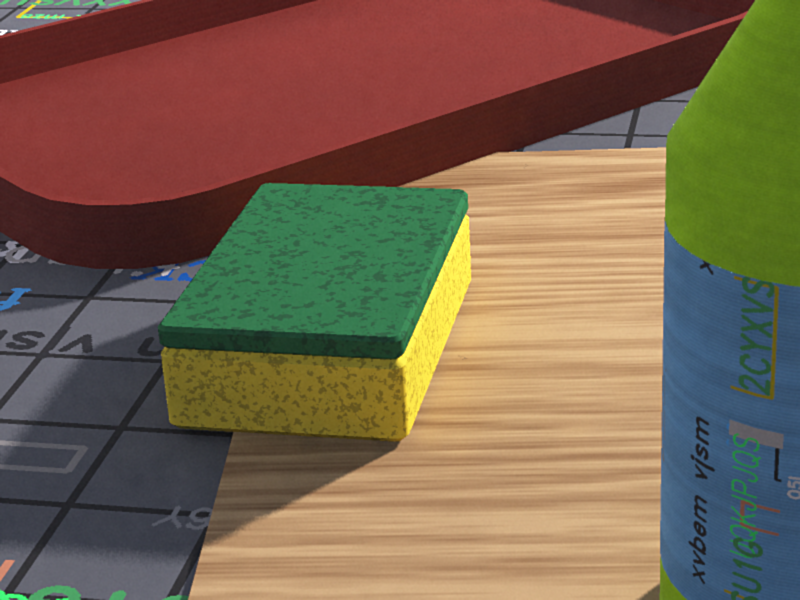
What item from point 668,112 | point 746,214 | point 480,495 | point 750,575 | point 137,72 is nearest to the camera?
point 746,214

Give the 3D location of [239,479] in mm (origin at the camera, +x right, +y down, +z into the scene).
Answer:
(-37, 42, 409)

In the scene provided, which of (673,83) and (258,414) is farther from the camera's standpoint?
(673,83)

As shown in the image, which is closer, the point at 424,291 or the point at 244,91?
the point at 424,291

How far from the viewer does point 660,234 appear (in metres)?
0.52

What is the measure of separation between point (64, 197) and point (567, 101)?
18.1 cm

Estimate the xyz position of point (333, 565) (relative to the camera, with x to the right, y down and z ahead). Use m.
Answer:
(-0.014, 0.057, 0.376)

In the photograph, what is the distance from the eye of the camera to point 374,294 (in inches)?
16.88

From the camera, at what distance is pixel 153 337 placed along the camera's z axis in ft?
1.58

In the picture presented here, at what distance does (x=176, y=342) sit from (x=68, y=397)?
0.05 metres

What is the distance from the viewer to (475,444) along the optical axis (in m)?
0.42

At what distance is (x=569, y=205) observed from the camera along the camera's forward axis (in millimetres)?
546

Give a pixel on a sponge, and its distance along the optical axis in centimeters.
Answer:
(319, 313), 42.1 centimeters

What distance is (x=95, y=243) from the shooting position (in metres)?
0.52

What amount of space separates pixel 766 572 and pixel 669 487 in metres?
0.03

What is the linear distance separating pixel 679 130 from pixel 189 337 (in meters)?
0.15

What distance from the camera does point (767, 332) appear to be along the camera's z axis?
0.968ft

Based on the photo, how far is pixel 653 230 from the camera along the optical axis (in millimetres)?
526
